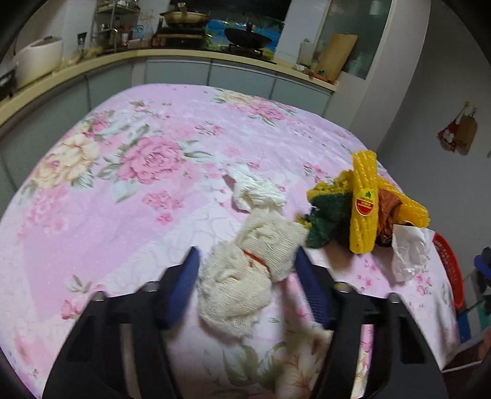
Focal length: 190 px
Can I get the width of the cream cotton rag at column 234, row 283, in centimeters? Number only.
4.0

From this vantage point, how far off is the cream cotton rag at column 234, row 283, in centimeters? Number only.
9.2

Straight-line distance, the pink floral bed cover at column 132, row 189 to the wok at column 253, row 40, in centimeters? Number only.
120.2

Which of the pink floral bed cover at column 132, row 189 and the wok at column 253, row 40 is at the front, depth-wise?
pink floral bed cover

